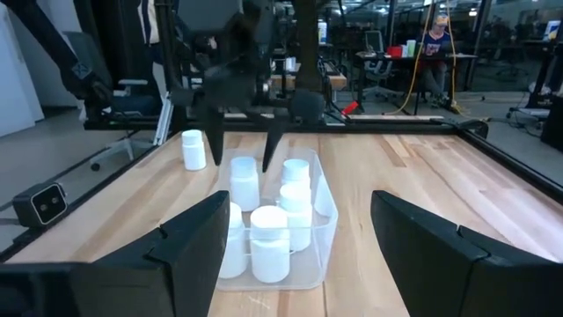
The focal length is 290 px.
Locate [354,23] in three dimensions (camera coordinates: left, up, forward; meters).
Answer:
(-0.897, 1.657, 3.473)

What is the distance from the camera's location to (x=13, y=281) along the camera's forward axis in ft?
0.11

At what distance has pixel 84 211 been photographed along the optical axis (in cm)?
41.3

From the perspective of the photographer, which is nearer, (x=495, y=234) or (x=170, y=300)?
(x=170, y=300)

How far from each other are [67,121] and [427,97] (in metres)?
4.47

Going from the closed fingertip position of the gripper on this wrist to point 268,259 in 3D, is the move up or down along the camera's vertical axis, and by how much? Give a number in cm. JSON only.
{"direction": "down", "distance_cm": 7.3}

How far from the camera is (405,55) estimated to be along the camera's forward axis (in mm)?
3248

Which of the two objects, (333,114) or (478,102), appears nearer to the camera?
(333,114)

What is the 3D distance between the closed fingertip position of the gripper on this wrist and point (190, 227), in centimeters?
4.9

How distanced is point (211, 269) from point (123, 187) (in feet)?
1.54

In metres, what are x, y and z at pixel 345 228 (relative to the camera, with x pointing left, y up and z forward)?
(-0.084, -0.090, 0.372)

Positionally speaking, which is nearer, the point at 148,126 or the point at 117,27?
the point at 148,126

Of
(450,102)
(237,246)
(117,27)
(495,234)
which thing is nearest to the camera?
(237,246)

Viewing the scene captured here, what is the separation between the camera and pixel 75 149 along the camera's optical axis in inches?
105.18

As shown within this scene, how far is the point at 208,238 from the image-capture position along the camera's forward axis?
0.266 feet

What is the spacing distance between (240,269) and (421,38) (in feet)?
11.81

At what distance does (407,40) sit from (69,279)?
3754 mm

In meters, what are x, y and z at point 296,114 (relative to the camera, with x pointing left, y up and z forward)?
(-0.018, 0.051, 0.322)

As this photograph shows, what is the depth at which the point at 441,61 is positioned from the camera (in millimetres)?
3227

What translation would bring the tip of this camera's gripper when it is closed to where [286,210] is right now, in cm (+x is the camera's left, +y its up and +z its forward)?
(0.4, -3.6, 20.0)

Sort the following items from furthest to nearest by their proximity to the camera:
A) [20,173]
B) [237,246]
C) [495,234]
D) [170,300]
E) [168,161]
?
[20,173], [168,161], [495,234], [237,246], [170,300]

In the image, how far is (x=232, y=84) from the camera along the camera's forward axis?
285 mm

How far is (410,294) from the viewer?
8.2 centimetres

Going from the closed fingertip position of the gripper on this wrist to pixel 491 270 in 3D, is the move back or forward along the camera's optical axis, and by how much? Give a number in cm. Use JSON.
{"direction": "back", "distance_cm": 5.4}

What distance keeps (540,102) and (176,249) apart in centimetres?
432.7

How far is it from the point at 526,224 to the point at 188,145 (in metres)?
0.53

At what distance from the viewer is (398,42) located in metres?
3.39
